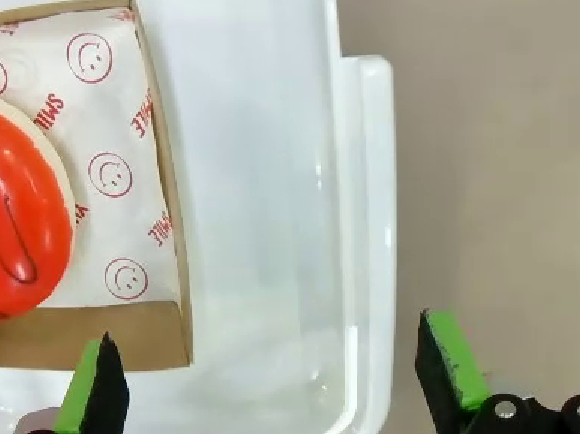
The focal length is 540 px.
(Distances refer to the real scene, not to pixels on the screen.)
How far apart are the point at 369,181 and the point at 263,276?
0.062 meters

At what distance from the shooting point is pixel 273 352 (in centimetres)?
22.9

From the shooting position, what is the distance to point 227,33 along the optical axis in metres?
0.173

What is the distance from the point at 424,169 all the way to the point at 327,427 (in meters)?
0.117

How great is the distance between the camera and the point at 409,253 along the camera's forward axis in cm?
22.0

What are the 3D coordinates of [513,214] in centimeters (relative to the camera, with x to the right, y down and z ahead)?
(9.4, 0.0, 21.6)

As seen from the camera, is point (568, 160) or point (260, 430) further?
point (260, 430)

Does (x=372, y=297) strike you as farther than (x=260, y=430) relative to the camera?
No

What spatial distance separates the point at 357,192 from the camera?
180mm

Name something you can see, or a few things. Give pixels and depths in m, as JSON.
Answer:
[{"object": "cardboard carton", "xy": [9, 340], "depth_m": 0.201}, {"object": "table", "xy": [522, 36], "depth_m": 0.187}]

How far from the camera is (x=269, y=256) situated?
20.9 cm

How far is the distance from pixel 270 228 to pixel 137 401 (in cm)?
10.3

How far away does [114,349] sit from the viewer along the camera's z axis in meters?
0.136

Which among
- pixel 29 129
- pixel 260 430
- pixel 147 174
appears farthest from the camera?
pixel 260 430

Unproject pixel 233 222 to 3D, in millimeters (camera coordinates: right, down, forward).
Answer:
(-21, 2, 202)

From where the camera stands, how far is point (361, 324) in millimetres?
199

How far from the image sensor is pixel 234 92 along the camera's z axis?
18.1cm

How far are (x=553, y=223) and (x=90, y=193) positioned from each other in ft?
0.630
